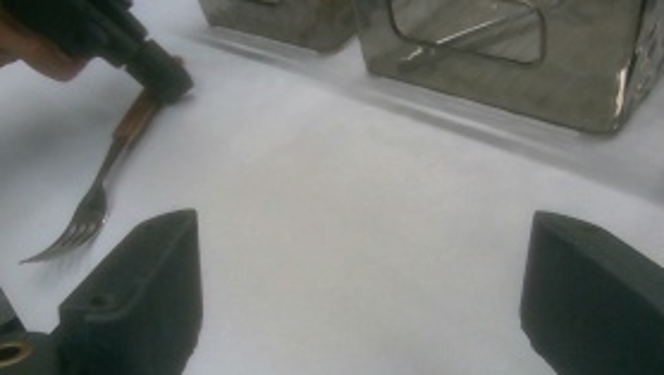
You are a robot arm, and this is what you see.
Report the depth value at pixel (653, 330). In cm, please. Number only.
7.0
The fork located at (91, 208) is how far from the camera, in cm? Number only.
28.9
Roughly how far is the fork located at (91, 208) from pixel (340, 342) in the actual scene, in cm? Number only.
17.3
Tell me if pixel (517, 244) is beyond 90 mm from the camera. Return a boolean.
true
